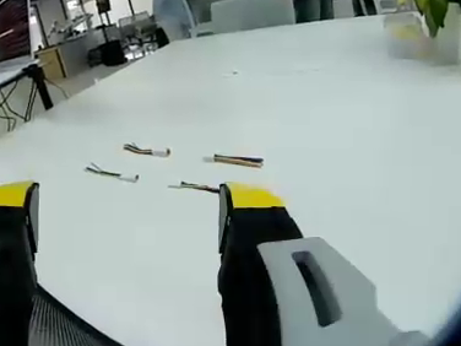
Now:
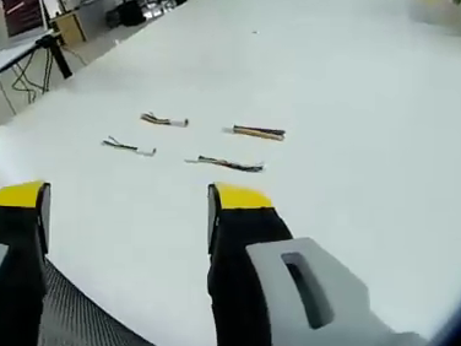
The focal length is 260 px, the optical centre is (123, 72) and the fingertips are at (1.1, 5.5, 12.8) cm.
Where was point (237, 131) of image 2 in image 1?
[217, 159]
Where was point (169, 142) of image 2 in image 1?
[151, 170]
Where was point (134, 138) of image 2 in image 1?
[116, 165]
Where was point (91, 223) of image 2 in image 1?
[73, 243]
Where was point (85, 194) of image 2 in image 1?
[67, 216]
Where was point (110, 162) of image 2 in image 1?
[93, 188]
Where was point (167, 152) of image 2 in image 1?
[149, 179]
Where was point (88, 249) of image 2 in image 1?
[71, 267]
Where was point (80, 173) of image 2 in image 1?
[63, 197]
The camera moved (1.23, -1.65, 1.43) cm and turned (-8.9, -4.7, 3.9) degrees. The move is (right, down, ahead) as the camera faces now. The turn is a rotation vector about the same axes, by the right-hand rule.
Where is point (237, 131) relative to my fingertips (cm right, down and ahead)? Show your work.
In image 1: (217, 159)
Lens distortion: too large to triangulate
Estimated depth ≈ 29.3 cm
Right of the camera ≈ 14.0 cm
Down from the camera ≈ 7.3 cm
Offset = (right, down, depth) - fingertips = (14.0, 7.3, 29.3) - (1.1, 5.5, 12.8) = (12.9, 1.8, 16.5) cm
Between the fingers? no
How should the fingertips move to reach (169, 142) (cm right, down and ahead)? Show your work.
In image 1: (151, 170)
Lens distortion: too large to triangulate
Estimated depth ≈ 32.8 cm
Right of the camera ≈ 6.0 cm
Down from the camera ≈ 9.3 cm
Offset = (right, down, depth) - fingertips = (6.0, 9.3, 32.8) - (1.1, 5.5, 12.8) = (4.9, 3.8, 20.0) cm
Between the fingers? no
